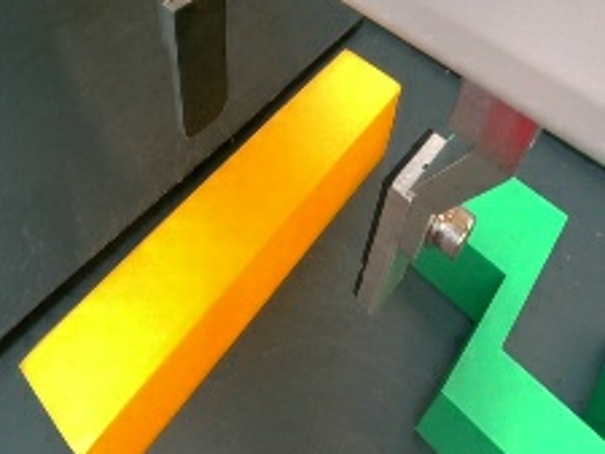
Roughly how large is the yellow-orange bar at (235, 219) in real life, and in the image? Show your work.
Real size ≈ 19.5 cm
Endpoints: (62, 434), (362, 62)
Size in the image = √((362 - 62)² + (434 - 62)²) = 478 px
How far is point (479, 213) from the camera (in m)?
0.190
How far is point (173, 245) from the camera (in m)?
0.169
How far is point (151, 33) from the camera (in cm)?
21.2
